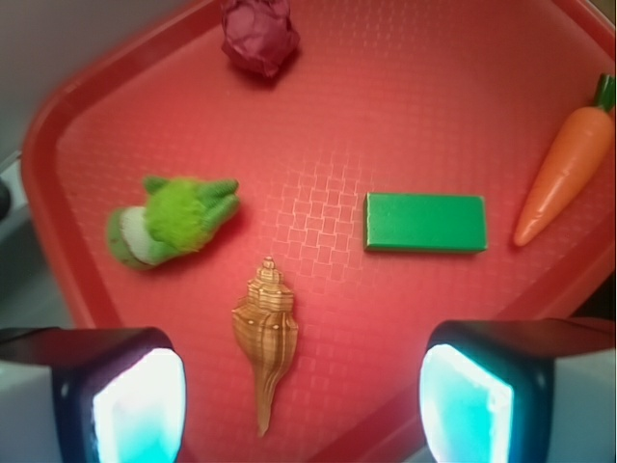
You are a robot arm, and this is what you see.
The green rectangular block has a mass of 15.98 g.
**Question:** I want to know how far the green block @ column 425, row 223 is from the shell @ column 265, row 340. Use cm.
**Answer:** 10 centimetres.

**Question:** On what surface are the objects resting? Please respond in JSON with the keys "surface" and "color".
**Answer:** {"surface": "tray", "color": "red"}

**Question:** Find the distance between the green block @ column 425, row 223 and the camera. Use cm.
**Answer:** 16 centimetres.

**Question:** For this image, is the camera closer to the point at column 351, row 82 or not, when compared with the orange carrot @ column 565, row 173? Answer yes or no.
**Answer:** No.

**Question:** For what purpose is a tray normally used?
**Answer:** A tray is normally used for holding and carrying items together.

**Question:** How far from the camera would you say the shell @ column 265, row 340 is, in cm?
**Answer:** 14 centimetres.

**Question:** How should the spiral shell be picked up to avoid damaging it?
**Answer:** It should be gripped gently around its wider middle section, avoiding pressure on its thin, pointed end.

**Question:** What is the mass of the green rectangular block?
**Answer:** The green rectangular block has a mass of 15.98 g.

